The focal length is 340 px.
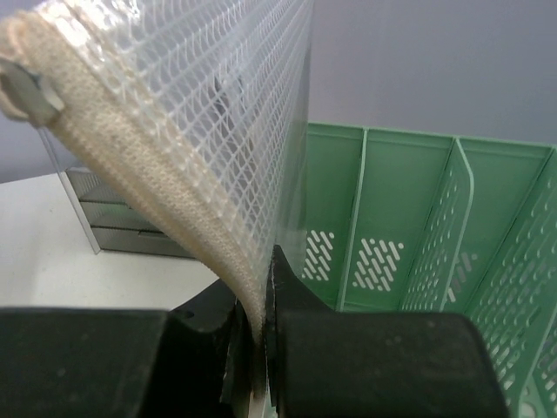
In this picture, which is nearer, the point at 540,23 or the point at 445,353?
the point at 445,353

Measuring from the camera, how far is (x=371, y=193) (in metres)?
0.356

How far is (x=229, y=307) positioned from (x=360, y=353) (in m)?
0.053

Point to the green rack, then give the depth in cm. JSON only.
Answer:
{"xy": [409, 218], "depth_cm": 36.5}

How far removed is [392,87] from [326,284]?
324 millimetres

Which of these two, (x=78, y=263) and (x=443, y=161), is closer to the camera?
(x=443, y=161)

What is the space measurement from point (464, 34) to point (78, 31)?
52.9 cm

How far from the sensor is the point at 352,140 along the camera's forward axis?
32.6 centimetres

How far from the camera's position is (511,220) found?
33.6 cm

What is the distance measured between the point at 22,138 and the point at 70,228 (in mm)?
284

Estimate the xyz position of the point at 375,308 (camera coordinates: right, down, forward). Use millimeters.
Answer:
(132, 129, 465)

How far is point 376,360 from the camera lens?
0.031 m

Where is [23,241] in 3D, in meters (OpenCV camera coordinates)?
(-0.453, 0.049, 0.596)

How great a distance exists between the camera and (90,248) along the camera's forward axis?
58.3 cm

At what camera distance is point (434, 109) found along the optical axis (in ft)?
1.690

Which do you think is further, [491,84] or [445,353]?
[491,84]

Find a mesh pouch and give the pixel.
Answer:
[200,131]

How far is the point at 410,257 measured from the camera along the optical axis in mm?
400

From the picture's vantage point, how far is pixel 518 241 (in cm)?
32.8
